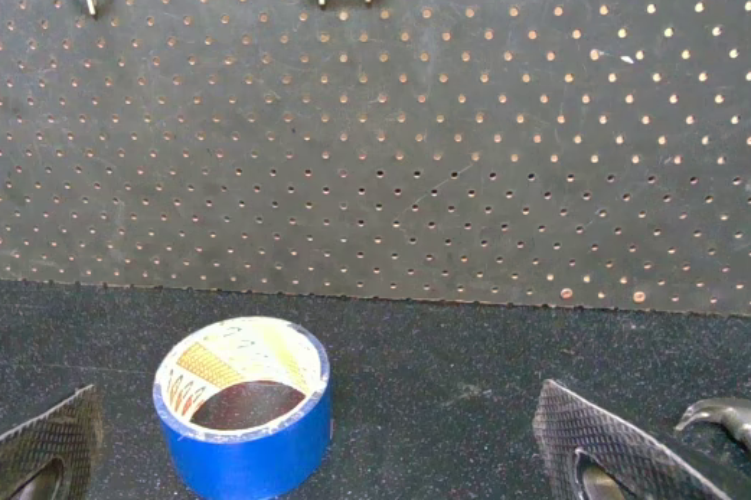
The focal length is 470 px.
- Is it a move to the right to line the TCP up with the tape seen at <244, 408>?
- No
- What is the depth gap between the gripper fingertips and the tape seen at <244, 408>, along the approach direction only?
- About 13.2 centimeters
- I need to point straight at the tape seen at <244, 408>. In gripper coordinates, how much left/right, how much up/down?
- Left by 4.8 centimeters; down by 15.0 centimeters
